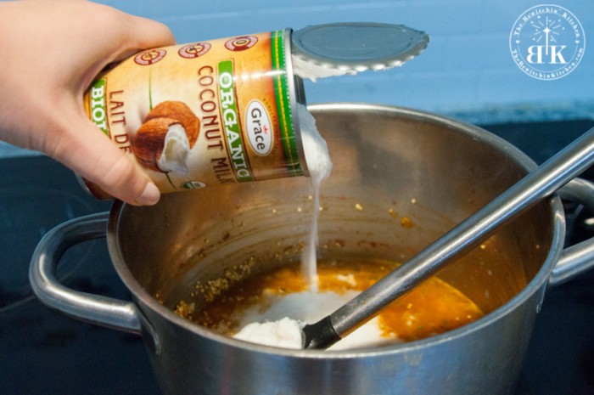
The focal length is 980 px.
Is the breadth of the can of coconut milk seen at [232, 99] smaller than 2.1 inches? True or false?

false

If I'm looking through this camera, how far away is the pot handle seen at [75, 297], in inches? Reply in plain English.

The depth is 20.6 inches.

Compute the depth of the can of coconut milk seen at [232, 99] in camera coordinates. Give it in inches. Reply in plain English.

Maybe 20.0 inches.

